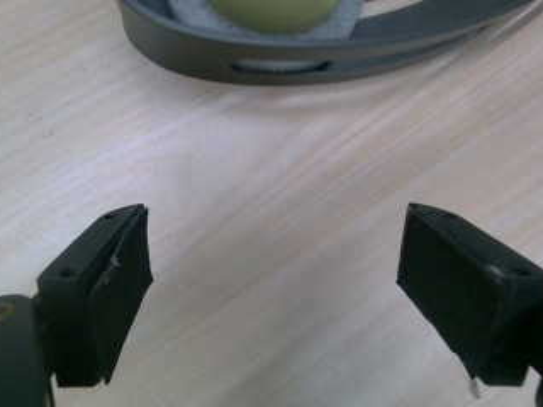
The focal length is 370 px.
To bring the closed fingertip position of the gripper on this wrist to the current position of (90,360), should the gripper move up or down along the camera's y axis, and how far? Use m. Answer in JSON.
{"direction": "down", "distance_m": 0.022}

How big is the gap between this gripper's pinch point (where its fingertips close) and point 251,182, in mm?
52

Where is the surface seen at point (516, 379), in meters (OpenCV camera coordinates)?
(0.047, 0.034, 0.075)

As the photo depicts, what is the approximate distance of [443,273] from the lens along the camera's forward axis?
0.278ft

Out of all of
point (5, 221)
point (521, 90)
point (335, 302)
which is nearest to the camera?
point (5, 221)

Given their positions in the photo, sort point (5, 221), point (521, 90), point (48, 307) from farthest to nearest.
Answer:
point (521, 90) → point (5, 221) → point (48, 307)

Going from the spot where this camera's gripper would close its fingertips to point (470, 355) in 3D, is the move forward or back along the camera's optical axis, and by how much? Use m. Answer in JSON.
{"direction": "back", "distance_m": 0.036}

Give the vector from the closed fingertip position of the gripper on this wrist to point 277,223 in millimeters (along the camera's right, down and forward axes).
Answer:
(3, 1, 51)

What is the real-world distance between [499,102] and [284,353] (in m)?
0.159

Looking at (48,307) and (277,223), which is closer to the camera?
(48,307)

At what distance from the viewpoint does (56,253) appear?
0.145m

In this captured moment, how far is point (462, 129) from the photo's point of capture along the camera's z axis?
18.5 cm

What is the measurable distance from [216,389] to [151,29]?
0.146 m

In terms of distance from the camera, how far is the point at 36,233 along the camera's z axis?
14.3cm

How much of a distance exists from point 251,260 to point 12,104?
12.0cm

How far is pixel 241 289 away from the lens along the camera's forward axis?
16.1cm

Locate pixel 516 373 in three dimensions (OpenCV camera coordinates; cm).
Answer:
(4.7, 3.3, 7.5)

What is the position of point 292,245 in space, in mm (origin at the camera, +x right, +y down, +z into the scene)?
(9, 19, 166)

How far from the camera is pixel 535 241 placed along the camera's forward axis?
0.192m

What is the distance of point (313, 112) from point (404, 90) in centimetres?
4.7

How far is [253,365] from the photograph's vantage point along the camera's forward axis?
161mm

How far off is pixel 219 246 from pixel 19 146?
9.3 cm

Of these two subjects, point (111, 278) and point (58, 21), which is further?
point (58, 21)

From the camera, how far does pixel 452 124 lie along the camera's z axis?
0.605 feet

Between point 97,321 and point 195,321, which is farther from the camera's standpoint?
point 195,321

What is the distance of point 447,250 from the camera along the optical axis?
0.083 m

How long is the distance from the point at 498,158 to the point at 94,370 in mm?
196
